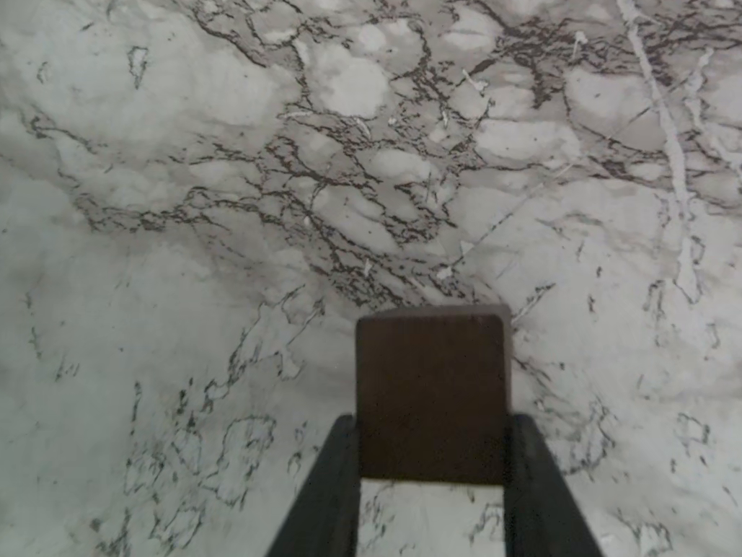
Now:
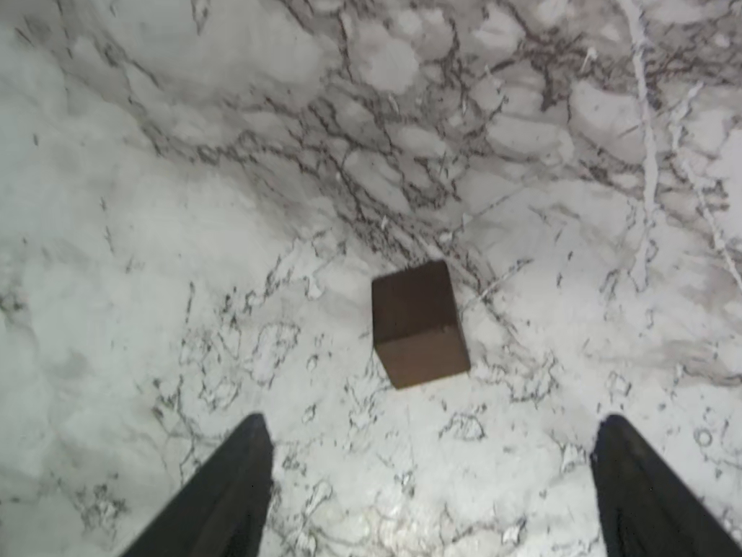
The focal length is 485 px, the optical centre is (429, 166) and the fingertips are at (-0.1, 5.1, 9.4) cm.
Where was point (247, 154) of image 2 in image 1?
[198, 213]
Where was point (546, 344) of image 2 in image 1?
[589, 390]
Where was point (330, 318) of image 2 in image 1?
[312, 400]
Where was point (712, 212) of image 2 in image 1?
out of view
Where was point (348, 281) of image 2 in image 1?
[330, 347]
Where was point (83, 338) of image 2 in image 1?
[1, 478]
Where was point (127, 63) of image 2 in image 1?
[57, 132]
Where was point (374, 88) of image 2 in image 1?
[339, 115]
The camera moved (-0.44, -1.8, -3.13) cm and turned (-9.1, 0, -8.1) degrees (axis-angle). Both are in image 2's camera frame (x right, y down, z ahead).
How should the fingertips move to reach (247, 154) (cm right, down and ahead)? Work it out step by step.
Match in image 1: (198, 213)
Lens distortion: small, but non-square pixels can throw off triangulation
Estimated depth ≈ 19.4 cm
Right of the camera = (x − centre x) × depth / focal length = (247 − 429) × 19.4 / 485 = -7.3 cm
Down from the camera = (y − centre y) × depth / focal length = (154 − 166) × 19.4 / 485 = -0.5 cm
From the fingertips = (right, down, depth) − fingertips = (-7.3, -0.5, 19.4) − (-0.1, 5.1, 9.4) = (-7.2, -5.6, 10.0) cm
Between the fingers? no
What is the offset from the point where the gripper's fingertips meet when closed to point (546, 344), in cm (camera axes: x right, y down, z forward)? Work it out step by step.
Match in image 1: (589, 390)
Lens distortion: small
With the camera's turn undone = (589, 390) rotated by (9.1, 0, 8.1) degrees = (553, 321)
Disparity in y = 321 − 344 = -23 px
Pixels from centre = 321 − 166 = 155 px
Depth = (focal length × move down − pixels from centre × move ahead) / disparity = (485 × (-1.8) − 155 × (-3.13)) / (-23) = (-873 − (-485.15)) / (-23) = -387.85 / (-23) = 16.9 cm
Right of the camera ≈ 4.0 cm
Down from the camera ≈ 5.8 cm
From the fingertips = (right, down, depth) − fingertips = (4.0, 5.8, 16.9) − (-0.1, 5.1, 9.4) = (4.1, 0.7, 7.5) cm
Between the fingers? no
